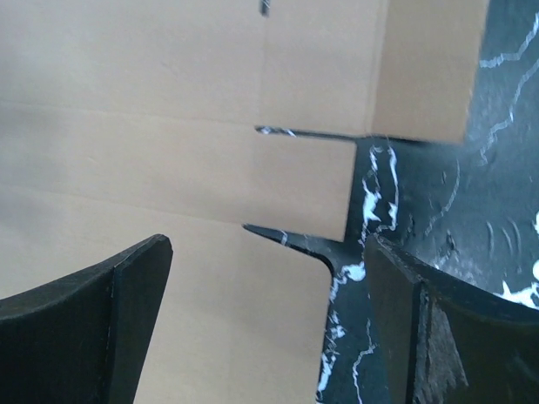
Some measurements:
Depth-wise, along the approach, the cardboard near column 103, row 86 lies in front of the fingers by 127 millimetres.
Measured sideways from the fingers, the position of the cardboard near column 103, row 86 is 106 millimetres left.
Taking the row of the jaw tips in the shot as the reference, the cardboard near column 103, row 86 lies above it.
